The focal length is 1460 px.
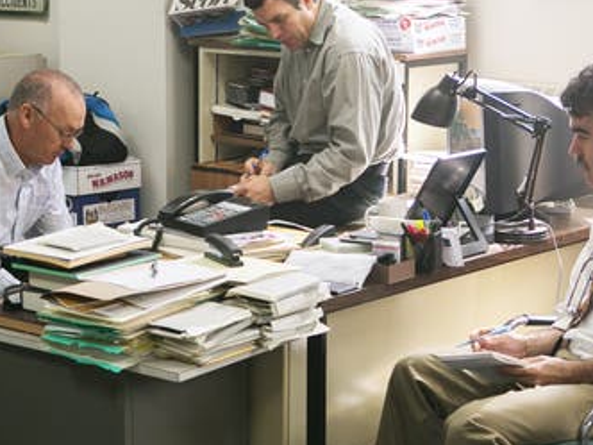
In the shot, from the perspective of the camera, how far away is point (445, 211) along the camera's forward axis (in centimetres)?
382

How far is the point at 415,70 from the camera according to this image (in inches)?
205

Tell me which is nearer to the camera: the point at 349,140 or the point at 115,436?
the point at 115,436

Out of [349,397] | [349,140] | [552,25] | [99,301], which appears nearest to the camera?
[99,301]

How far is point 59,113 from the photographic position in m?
3.78

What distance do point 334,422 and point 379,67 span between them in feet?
4.10

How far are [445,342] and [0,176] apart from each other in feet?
4.14

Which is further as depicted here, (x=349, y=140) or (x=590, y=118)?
(x=349, y=140)

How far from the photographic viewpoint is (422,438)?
11.1 feet

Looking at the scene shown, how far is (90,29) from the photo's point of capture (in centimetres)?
576

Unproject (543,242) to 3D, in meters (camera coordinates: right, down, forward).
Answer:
(0.68, 0.06, 4.07)

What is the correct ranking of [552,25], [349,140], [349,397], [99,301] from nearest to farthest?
[99,301] < [349,397] < [349,140] < [552,25]

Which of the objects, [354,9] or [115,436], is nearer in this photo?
[115,436]

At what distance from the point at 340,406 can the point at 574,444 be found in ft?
2.16

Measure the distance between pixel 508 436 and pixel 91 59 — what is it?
3.16m

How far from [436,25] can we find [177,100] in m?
1.10

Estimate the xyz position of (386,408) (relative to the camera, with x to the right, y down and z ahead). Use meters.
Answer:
(0.21, 0.43, 3.40)

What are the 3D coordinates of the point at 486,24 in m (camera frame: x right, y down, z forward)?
(0.68, -0.71, 5.28)

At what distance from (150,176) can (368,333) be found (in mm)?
2271

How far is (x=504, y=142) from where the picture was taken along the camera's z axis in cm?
401

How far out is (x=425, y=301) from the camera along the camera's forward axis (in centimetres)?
380

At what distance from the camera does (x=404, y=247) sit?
11.9 ft

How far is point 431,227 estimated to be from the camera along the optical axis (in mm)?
3637
